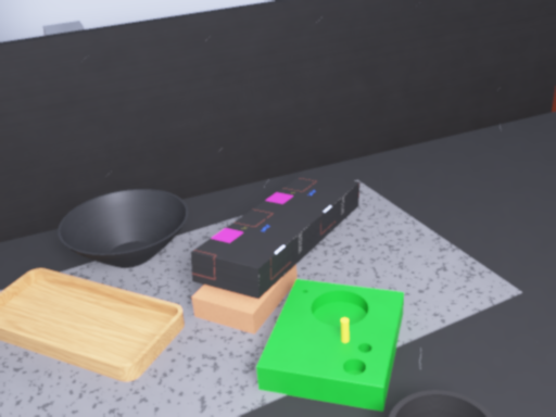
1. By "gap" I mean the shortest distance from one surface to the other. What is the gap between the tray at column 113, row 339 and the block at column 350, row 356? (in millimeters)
90
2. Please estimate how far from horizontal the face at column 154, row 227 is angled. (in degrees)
43
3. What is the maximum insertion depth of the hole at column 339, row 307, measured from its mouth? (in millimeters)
13
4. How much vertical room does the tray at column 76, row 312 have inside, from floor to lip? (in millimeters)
12
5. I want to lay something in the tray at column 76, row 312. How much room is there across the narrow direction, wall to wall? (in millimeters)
79
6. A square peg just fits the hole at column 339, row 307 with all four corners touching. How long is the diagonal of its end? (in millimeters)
49
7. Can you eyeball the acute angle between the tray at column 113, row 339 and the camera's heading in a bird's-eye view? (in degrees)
62
